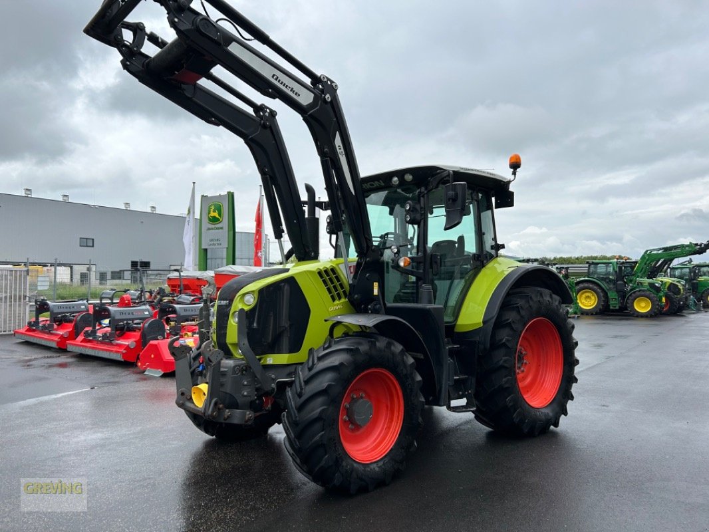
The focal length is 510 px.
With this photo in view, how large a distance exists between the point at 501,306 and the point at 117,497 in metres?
3.60

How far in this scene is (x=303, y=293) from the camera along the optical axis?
4051 millimetres

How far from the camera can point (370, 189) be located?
4.97 metres

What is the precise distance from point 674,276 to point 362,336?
91.2ft

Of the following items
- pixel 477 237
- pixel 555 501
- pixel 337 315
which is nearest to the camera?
pixel 555 501

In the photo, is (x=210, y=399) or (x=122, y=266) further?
(x=122, y=266)

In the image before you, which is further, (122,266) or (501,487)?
(122,266)

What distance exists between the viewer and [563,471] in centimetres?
399

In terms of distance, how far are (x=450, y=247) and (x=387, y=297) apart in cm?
85

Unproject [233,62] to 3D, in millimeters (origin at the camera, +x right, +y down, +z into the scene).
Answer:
(-850, -1428, 3553)

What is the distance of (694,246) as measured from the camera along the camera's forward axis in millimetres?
20688

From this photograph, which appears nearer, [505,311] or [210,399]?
[210,399]

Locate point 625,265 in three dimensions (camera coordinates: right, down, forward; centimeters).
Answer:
(1120, -1, 2097)

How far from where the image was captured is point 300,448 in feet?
10.8

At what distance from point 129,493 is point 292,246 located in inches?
93.4

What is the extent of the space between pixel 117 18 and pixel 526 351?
15.4 feet

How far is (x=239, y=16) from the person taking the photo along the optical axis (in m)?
3.55

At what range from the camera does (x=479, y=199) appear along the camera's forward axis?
16.9ft

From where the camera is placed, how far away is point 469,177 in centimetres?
489

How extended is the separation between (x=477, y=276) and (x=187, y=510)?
10.5 feet

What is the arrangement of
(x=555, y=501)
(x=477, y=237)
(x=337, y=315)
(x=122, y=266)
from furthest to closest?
(x=122, y=266) → (x=477, y=237) → (x=337, y=315) → (x=555, y=501)

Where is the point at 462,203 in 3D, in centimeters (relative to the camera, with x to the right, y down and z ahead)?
(85, -49, 399)

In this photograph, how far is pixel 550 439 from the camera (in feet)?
15.7
